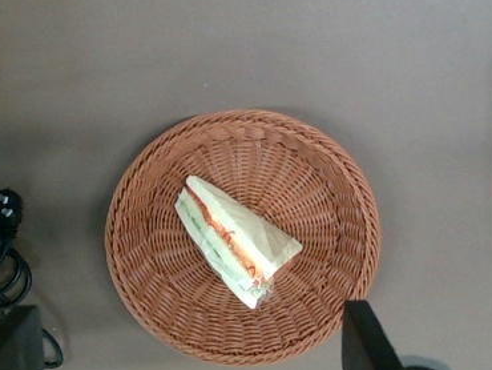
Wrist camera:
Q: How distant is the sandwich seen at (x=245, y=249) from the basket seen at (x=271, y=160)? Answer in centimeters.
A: About 11.5 cm
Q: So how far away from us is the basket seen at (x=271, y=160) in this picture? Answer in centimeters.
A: About 56.9 cm
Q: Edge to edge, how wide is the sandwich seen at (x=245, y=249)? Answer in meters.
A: About 0.066 m
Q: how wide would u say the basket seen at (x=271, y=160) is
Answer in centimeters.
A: About 29.0 cm
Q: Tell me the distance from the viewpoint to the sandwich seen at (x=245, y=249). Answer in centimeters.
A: About 49.4 cm
